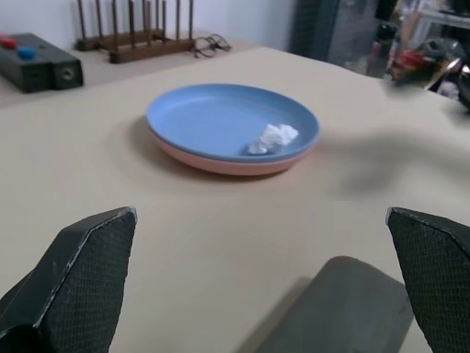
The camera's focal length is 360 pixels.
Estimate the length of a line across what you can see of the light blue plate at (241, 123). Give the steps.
Actual size ≈ 18.7 cm
Edges: (147, 115), (318, 130)
Apparent size = √((318 - 147)² + (130 - 115)²) = 172 px
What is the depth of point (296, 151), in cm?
34.6
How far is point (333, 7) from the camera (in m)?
1.108
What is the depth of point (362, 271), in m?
0.226
